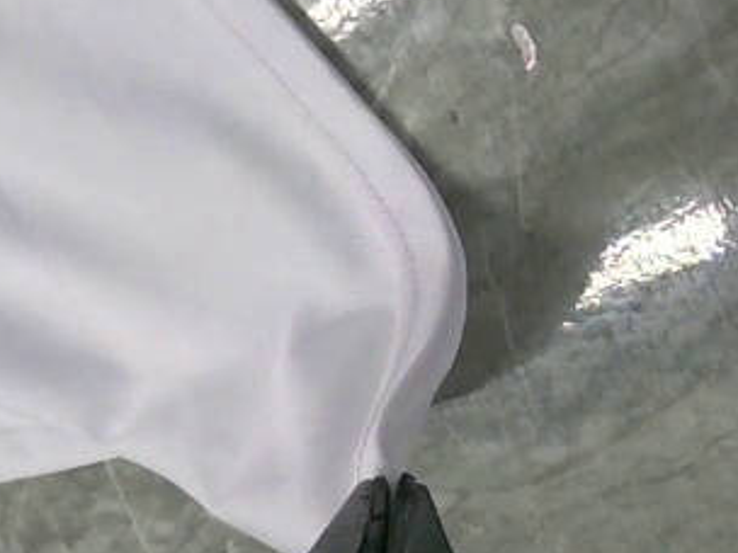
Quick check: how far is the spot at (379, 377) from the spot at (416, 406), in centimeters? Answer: I get 1.6 centimeters.
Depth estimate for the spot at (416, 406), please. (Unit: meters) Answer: That's 0.211 meters.
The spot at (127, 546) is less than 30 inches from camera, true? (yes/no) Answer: yes
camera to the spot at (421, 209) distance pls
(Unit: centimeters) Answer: Its depth is about 20.7 centimeters.
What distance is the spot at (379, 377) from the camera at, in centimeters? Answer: The spot at (379, 377) sits about 22.4 centimeters away.
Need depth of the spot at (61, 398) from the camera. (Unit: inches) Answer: Approximately 10.5 inches.
